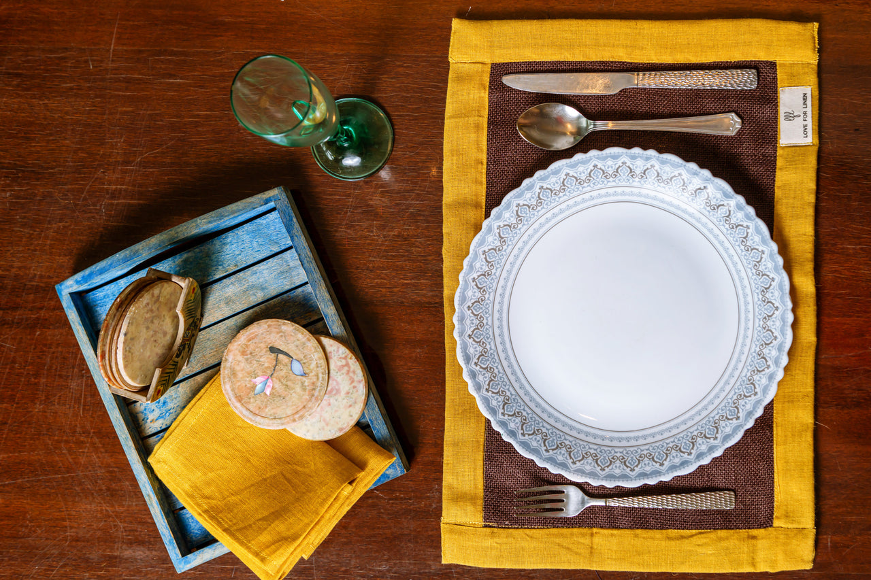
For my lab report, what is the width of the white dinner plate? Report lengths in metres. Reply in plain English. From the image, the width of the white dinner plate is estimated at 0.267 meters.
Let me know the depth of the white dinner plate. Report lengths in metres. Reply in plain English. In this image, the depth of the white dinner plate is roughly 0.497 meters.
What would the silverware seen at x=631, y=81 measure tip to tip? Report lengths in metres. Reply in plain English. The overall length of the silverware seen at x=631, y=81 works out to 0.212 meters.
